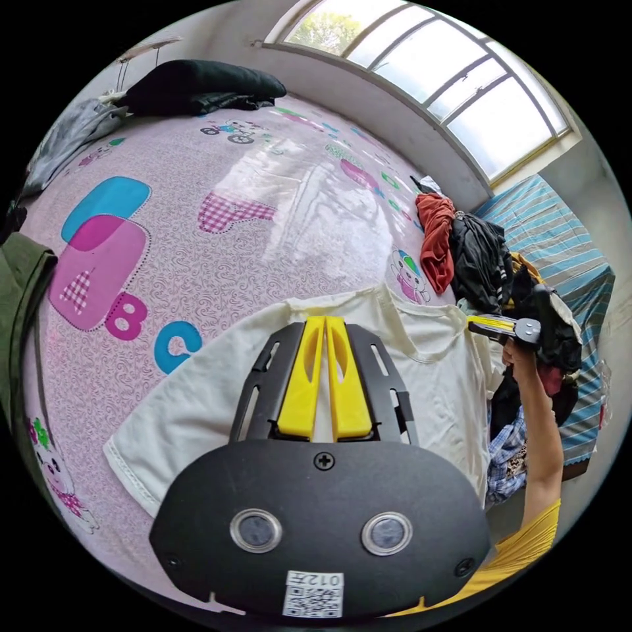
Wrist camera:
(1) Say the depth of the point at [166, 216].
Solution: about 215 mm
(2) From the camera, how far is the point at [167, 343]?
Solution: about 177 mm
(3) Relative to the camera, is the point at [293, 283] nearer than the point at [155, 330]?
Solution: no
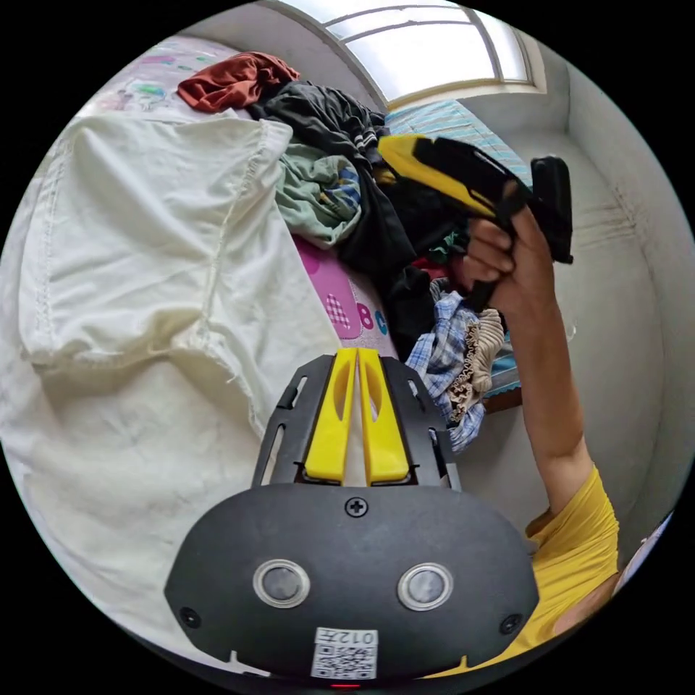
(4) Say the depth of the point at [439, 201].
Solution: about 702 mm
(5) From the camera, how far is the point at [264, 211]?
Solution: about 195 mm
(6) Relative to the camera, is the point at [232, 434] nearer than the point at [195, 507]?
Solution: no
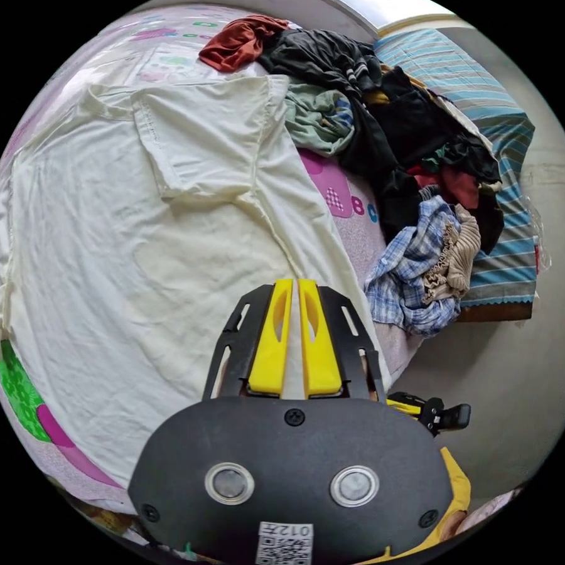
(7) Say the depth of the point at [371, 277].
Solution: about 429 mm
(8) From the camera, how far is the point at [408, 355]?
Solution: about 599 mm
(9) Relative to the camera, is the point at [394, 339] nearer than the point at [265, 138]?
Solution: no
